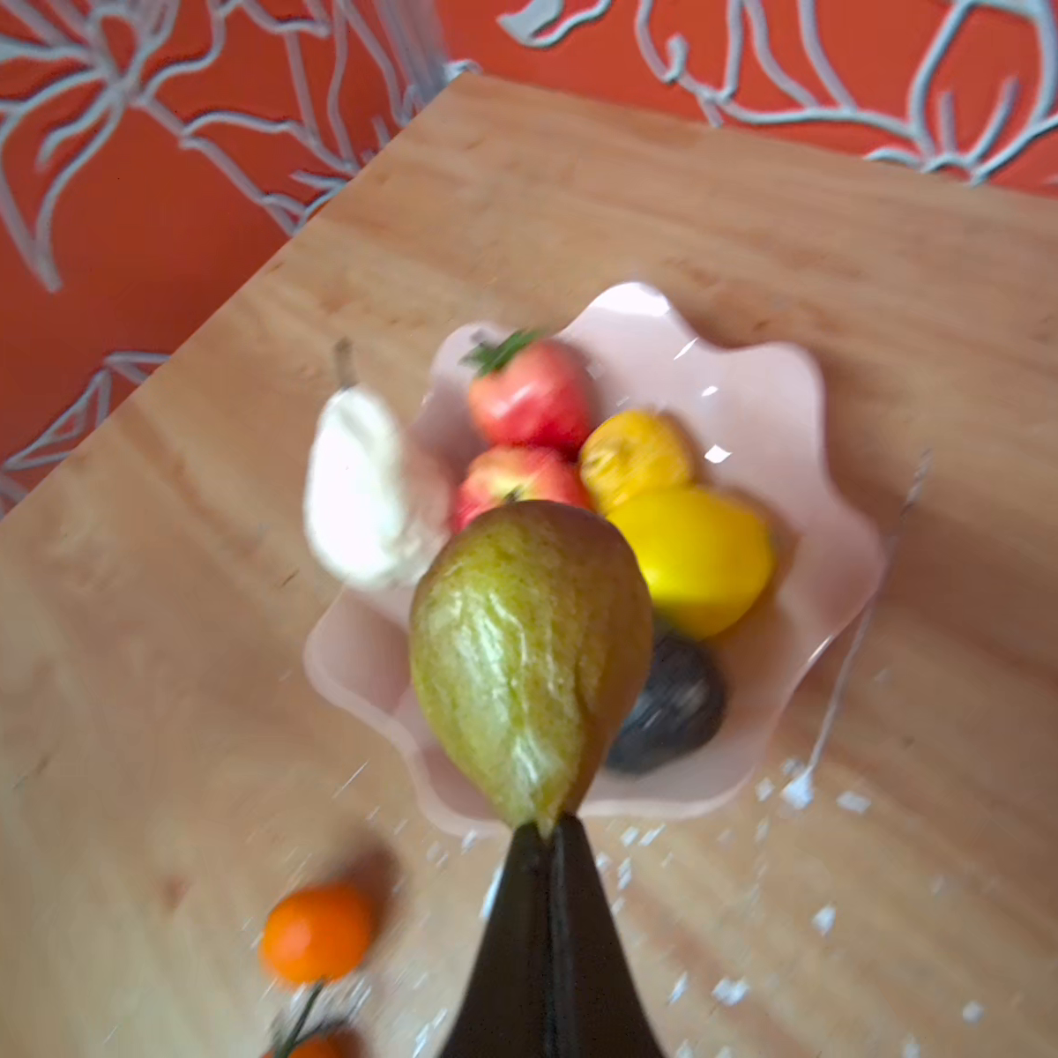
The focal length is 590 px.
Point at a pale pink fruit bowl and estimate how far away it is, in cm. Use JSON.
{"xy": [741, 398], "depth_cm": 29.8}
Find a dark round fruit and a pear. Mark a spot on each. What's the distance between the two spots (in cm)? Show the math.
Dark round fruit: at (676, 718), depth ≈ 19.0 cm
Pear: at (529, 614), depth ≈ 9.5 cm
Gap in the image plane ≈ 6.3 cm
Depth gap = 19.0 - 9.5 = 9.5 cm
Distance = √(gap in the image plane² + depth gap²) = √(6.3² + 9.5²) = 11.4 cm
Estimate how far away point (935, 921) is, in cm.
22.5
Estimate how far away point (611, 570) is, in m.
0.102
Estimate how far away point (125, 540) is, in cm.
43.3
